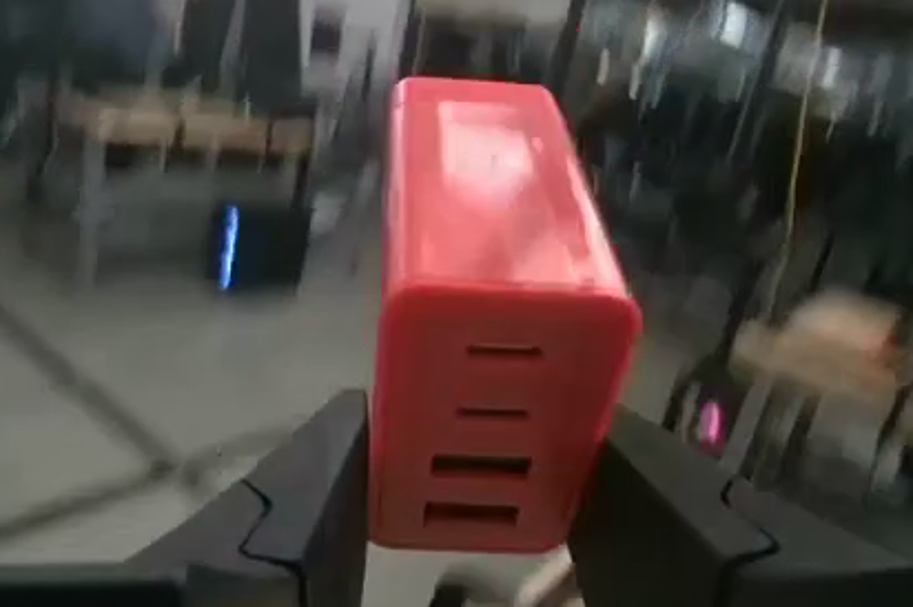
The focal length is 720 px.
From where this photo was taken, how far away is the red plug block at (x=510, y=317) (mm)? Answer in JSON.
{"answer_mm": 72}
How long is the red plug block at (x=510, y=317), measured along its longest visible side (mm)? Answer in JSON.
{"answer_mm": 65}
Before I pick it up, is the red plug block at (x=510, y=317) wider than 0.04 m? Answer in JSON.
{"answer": false}
